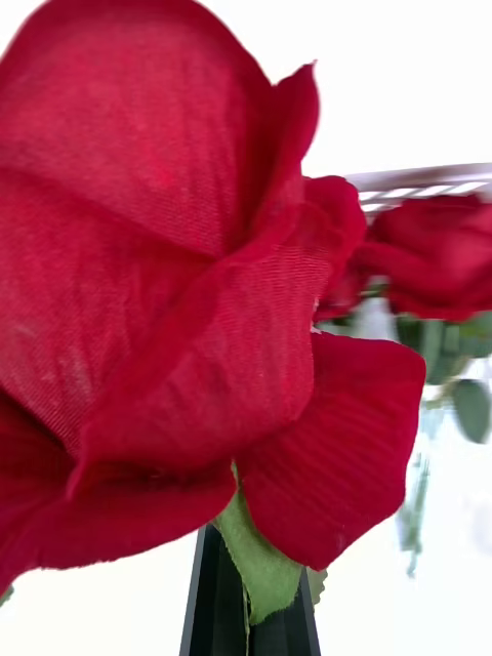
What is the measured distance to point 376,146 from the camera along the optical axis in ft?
1.035

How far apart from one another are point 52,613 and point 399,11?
54.5 centimetres

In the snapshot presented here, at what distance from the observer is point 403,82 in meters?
0.313

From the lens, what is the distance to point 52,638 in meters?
0.324

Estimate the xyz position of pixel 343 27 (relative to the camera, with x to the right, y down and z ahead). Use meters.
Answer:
(0.077, -0.226, 0.297)

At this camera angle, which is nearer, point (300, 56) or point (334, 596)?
point (300, 56)

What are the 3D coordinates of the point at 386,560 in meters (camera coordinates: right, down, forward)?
(0.133, 0.210, 0.363)

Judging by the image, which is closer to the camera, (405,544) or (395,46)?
(395,46)

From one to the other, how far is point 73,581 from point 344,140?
0.411 meters

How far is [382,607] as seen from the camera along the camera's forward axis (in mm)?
369

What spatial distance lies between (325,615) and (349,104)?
43.2cm

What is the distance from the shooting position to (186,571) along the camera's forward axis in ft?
1.112

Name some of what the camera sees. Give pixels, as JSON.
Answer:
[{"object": "red flower", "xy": [154, 309]}]

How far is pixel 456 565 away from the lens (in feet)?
1.190

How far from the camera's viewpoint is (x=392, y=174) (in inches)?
7.98

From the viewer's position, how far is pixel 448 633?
1.266ft

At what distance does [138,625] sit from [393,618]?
9.14 inches
